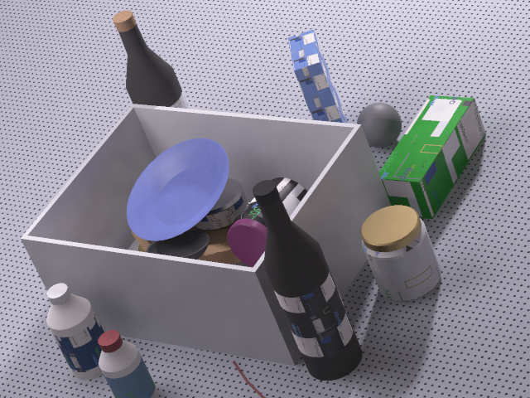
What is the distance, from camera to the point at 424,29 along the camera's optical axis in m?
3.256

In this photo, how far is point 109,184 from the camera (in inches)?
118.18

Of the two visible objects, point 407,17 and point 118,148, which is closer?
point 118,148

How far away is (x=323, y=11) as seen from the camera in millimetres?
3394

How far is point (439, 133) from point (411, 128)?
47mm

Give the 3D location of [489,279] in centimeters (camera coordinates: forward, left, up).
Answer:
(274.5, -30.0, -10.7)

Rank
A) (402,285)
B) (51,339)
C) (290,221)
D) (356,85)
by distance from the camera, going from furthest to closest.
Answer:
(356,85)
(51,339)
(402,285)
(290,221)

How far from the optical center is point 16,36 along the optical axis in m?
3.656

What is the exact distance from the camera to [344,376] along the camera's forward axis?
105.80 inches

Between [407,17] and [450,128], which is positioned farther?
[407,17]

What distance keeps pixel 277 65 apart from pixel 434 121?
448 millimetres

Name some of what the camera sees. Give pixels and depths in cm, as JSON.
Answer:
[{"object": "ball", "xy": [380, 124], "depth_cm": 300.4}, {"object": "bottle", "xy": [75, 331], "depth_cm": 279.7}]

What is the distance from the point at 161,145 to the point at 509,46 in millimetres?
558

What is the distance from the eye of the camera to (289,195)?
282.3 centimetres

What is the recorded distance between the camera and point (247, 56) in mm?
3361

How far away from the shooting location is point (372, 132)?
3.008 metres

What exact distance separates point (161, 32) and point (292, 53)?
556 millimetres

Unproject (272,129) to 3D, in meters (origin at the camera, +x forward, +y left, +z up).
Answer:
(2.904, -0.011, 0.098)
